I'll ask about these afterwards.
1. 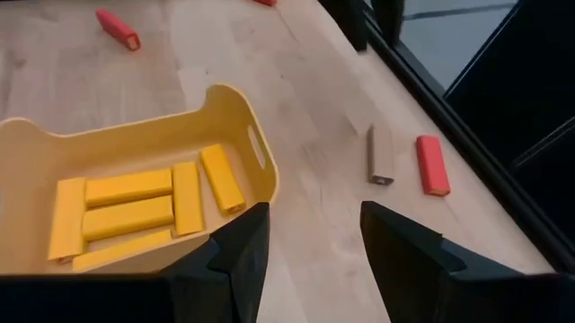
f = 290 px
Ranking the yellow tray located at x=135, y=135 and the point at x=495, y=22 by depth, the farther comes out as the point at x=495, y=22.
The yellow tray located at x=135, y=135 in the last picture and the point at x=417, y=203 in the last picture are 29.5 centimeters apart.
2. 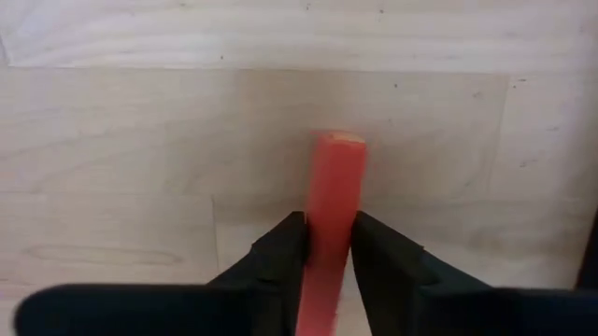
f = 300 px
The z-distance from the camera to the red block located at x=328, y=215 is 9.5 centimeters.
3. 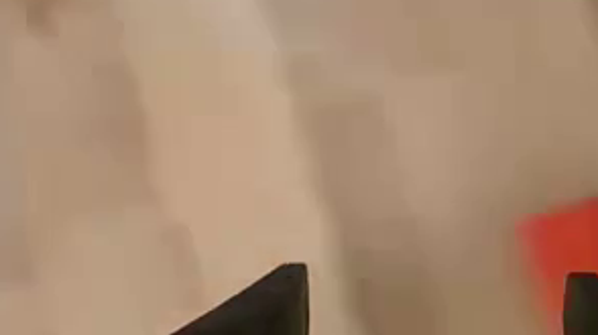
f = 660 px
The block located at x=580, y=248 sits 17.7 centimeters from the camera.
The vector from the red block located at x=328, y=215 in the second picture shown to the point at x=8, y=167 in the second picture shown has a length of 11.8 centimeters.
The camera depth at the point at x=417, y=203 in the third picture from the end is 31.0 centimeters.
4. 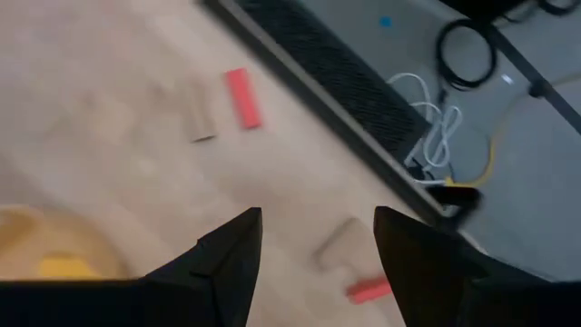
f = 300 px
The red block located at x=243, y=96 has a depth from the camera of 36.5 centimeters.
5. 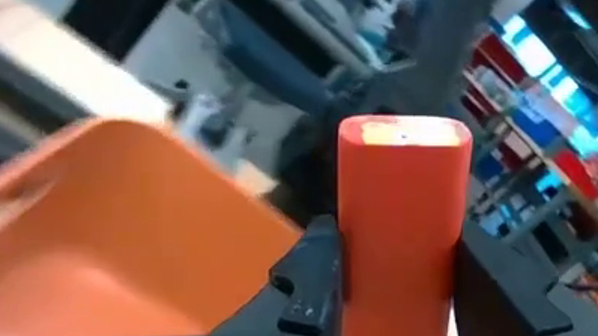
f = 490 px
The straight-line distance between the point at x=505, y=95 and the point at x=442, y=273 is 448.9 centimeters.
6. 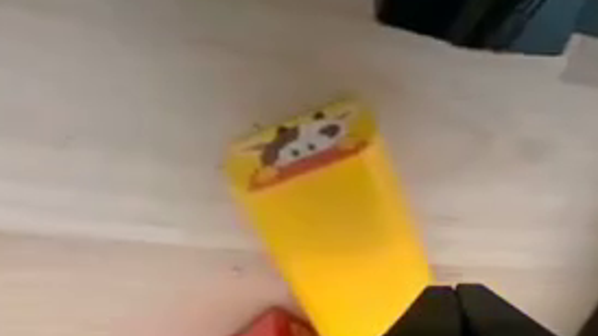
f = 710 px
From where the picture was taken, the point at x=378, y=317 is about 12.2 centimeters away.
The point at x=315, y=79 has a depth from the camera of 10.8 centimeters.
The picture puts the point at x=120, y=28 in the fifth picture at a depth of 80.5 centimeters.
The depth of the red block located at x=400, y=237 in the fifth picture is 9.1 centimeters.
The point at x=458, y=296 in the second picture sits 4.6 centimeters from the camera.
